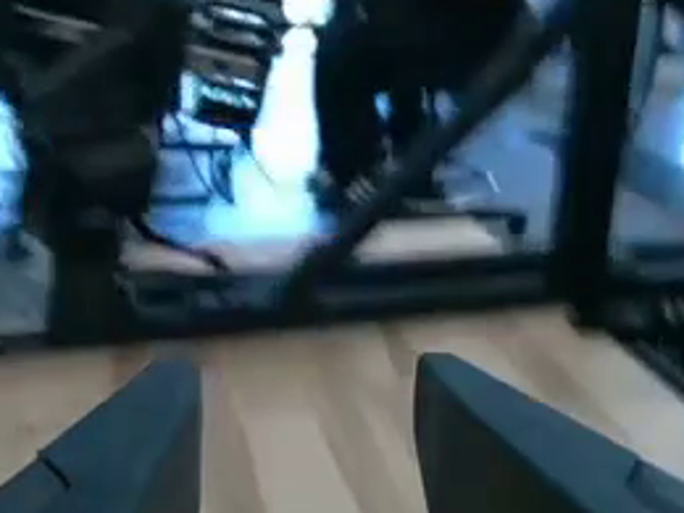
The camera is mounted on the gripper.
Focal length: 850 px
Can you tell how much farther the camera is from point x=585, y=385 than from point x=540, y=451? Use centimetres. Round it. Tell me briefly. by 50 centimetres
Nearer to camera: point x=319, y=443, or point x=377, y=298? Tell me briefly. Point x=319, y=443.
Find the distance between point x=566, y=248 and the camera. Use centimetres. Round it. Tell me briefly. The camera is 66 centimetres from point x=566, y=248.
